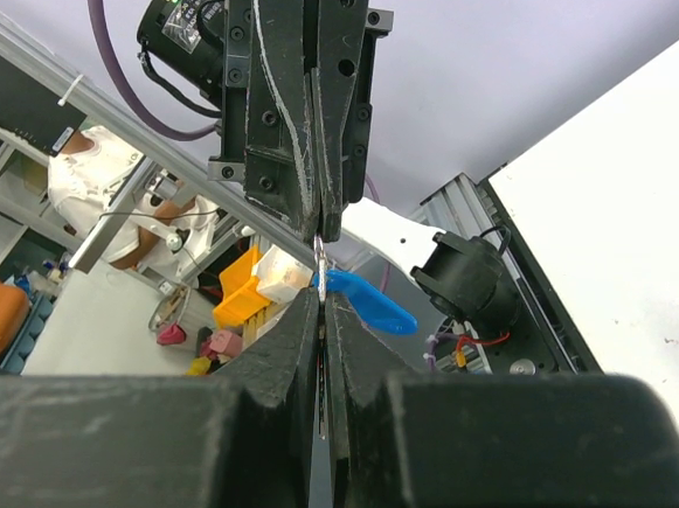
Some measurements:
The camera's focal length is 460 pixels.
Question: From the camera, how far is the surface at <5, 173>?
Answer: 239 cm

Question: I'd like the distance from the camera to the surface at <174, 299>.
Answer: 266 cm

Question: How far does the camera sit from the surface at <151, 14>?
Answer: 26 cm

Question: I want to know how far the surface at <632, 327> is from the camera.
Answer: 47 cm

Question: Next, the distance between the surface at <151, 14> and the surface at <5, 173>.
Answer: 273 cm

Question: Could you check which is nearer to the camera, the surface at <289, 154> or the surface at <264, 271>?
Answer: The surface at <289, 154>

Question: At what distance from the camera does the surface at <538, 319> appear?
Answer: 54 cm

